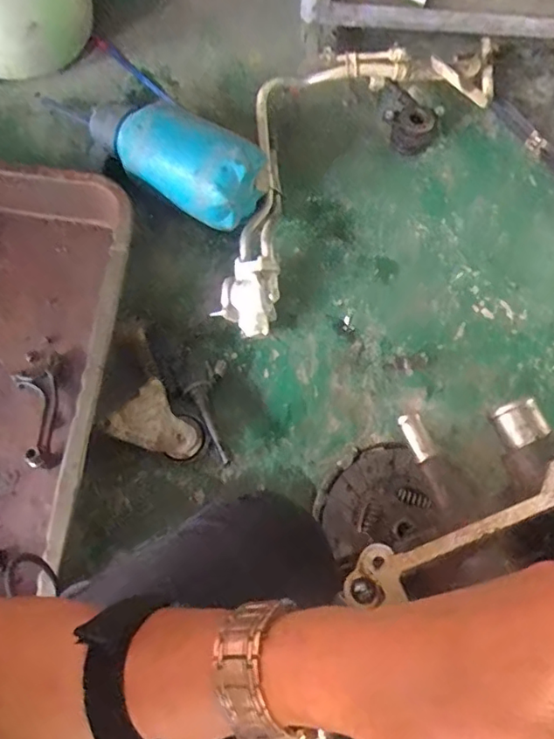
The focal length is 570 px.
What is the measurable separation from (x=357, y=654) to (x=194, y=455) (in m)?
0.59

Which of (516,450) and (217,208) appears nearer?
(516,450)

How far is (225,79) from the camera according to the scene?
1.02m

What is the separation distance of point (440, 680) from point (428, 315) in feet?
2.47

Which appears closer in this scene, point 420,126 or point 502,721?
point 502,721

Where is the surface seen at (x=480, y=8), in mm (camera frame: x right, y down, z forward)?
(329, -584, 923)

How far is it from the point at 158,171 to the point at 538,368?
0.64 metres

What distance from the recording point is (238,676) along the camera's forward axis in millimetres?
202

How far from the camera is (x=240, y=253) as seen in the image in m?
0.82

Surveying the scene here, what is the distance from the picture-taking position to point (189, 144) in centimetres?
78.9

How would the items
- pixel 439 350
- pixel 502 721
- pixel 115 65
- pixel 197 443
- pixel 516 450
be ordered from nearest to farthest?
pixel 502 721
pixel 516 450
pixel 197 443
pixel 439 350
pixel 115 65

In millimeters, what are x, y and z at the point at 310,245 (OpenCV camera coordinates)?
(54, -198, 914)

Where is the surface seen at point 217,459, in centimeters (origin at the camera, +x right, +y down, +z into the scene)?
(-8.2, 12.3, 78.2)

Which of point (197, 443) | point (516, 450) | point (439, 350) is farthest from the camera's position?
point (439, 350)

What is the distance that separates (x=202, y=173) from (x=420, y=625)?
2.362 feet

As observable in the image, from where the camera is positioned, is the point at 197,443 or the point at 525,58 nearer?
the point at 197,443

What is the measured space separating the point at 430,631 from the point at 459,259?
808 millimetres

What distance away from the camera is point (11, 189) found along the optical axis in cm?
81.6

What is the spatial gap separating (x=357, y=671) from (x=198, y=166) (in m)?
0.73

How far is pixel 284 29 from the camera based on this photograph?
1.05m

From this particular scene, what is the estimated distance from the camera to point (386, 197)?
0.94 m

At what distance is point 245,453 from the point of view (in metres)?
0.80

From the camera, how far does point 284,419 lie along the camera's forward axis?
822mm
